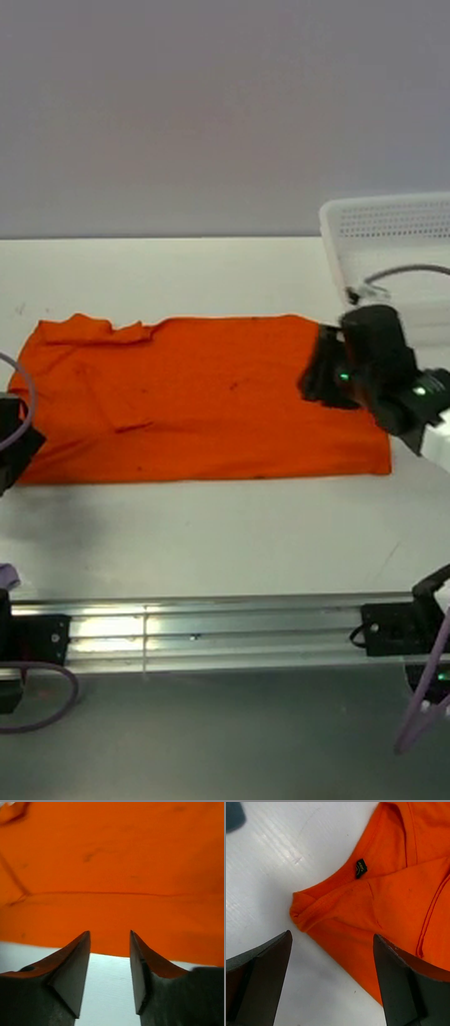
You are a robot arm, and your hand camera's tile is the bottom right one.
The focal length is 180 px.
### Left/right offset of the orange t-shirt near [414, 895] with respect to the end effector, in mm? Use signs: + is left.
-106

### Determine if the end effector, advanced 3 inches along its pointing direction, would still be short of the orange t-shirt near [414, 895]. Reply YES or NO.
YES.

